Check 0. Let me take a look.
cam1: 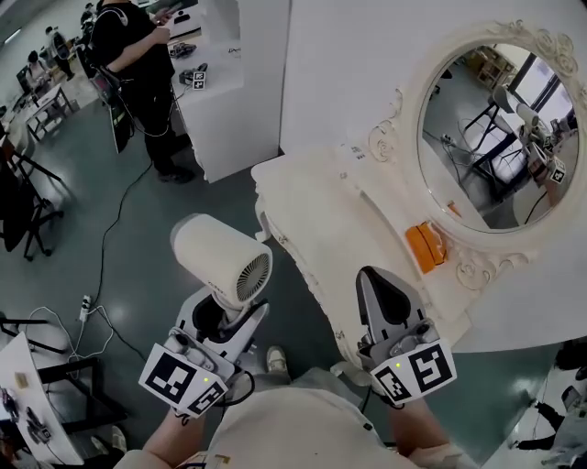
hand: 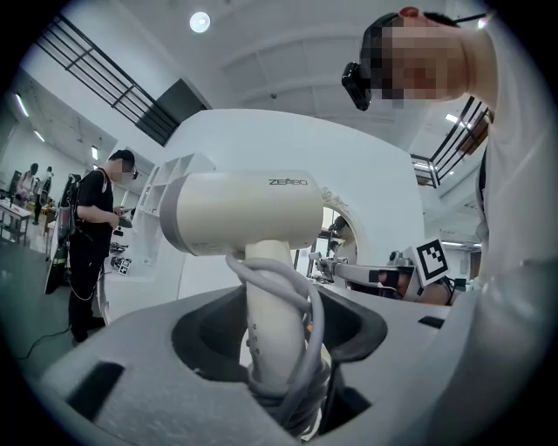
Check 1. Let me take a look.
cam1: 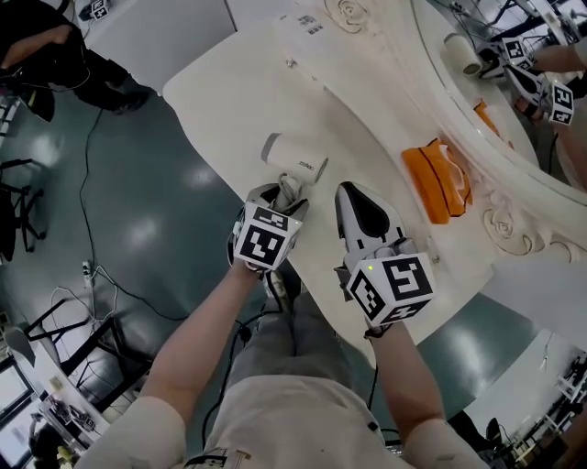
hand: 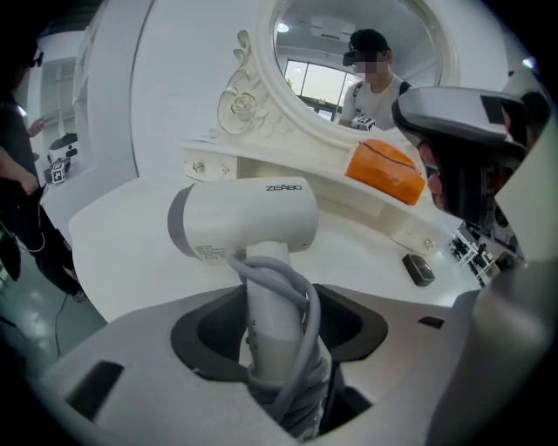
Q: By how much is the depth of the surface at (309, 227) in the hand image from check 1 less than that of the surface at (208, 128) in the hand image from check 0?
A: 1.557 m
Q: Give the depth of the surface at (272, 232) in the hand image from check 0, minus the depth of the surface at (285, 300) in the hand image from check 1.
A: 0.030 m
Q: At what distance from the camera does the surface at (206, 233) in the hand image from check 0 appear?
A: 0.100 m
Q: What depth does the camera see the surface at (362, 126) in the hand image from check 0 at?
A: 3.653 m
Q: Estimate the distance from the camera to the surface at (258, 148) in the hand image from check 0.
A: 1.110 m
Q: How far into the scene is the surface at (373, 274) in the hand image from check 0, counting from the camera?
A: 0.167 m
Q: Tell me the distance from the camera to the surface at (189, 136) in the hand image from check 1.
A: 0.353 m
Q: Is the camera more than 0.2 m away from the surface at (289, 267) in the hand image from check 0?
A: no
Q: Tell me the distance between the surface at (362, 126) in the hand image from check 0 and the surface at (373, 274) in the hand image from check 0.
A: 5.684 m
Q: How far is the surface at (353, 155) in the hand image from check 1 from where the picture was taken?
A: 0.201 m
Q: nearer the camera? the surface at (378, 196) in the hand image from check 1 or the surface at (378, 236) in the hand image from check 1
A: the surface at (378, 196) in the hand image from check 1
